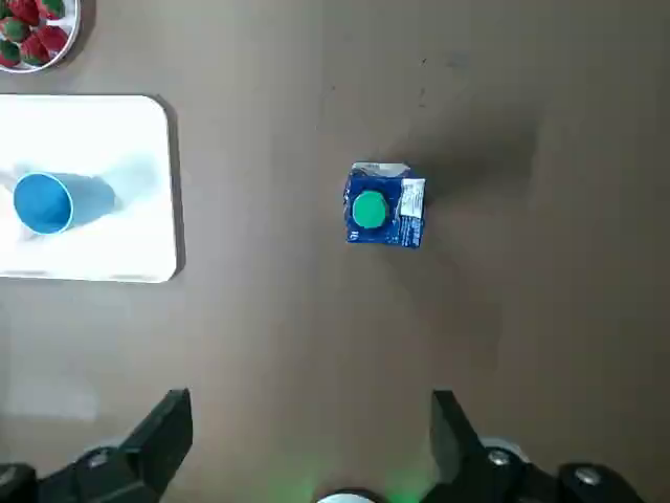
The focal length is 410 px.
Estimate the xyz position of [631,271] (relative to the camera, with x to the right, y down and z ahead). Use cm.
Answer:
(41.4, 2.6, 56.3)

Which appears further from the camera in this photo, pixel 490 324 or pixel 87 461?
pixel 490 324

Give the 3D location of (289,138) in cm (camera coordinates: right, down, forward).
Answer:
(-6.5, -15.8, 55.9)

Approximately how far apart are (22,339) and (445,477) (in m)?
0.766

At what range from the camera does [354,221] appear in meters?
0.394

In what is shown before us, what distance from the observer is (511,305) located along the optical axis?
1.927 ft

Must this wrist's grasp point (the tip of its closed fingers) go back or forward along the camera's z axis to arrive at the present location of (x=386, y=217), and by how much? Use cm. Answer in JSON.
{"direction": "forward", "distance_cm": 23.1}

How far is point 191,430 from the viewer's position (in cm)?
13.9

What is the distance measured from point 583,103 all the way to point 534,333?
1.059 feet

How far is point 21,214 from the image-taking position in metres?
0.503

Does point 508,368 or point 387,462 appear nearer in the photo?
point 508,368

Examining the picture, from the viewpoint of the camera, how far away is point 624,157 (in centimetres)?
53.2

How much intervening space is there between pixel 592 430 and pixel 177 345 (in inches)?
25.94

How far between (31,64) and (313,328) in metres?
0.529

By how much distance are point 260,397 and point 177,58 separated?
1.692 feet

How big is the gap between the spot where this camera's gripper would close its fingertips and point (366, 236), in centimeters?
25.2

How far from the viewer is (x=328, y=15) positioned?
0.521 metres

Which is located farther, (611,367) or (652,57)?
(611,367)

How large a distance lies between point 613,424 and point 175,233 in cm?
72.5

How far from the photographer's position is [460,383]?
2.033ft

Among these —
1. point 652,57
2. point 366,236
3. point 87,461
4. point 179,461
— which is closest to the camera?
point 87,461

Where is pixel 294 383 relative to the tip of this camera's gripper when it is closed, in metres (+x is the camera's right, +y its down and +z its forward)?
(-0.057, 0.151, 0.484)

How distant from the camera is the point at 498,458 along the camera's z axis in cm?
9.8

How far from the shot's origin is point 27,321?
648mm

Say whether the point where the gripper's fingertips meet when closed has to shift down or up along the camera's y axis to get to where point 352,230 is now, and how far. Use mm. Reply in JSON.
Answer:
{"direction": "up", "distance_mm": 77}

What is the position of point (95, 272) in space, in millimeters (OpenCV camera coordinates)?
(-368, 30, 616)

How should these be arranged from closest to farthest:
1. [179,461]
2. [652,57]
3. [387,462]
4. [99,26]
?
[179,461] → [652,57] → [99,26] → [387,462]
